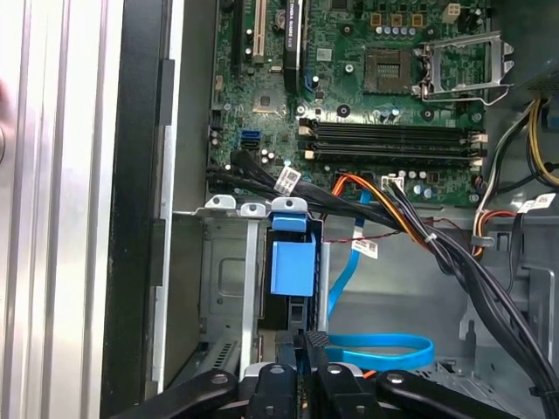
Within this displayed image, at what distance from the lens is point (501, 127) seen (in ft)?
1.029

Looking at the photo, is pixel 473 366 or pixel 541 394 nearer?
pixel 541 394

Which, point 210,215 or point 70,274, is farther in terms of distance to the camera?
point 70,274

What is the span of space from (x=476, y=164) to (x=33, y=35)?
44.0cm

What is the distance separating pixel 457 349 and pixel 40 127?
459 mm

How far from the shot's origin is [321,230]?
180mm

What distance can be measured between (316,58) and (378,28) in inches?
2.37

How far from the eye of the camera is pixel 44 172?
34.3 centimetres

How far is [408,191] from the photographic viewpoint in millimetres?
306

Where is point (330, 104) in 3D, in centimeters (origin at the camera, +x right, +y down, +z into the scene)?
(4.8, -9.9, 31.4)

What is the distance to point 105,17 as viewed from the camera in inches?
13.61

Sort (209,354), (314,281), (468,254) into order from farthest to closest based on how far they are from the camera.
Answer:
1. (209,354)
2. (468,254)
3. (314,281)

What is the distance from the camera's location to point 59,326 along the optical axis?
1.114ft

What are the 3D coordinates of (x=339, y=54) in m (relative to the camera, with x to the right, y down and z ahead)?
(0.057, -0.145, 0.315)

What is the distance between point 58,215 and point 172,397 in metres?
0.314

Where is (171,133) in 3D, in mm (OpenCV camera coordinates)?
(-50, -38, 165)

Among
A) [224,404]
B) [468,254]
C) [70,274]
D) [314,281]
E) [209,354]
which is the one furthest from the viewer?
[70,274]

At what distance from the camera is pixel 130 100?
0.158 m

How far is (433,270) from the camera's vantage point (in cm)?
32.3

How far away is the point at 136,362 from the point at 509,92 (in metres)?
0.334

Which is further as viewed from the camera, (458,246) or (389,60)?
(389,60)

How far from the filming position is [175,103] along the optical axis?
165 millimetres

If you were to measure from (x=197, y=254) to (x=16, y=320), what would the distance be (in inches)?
8.07
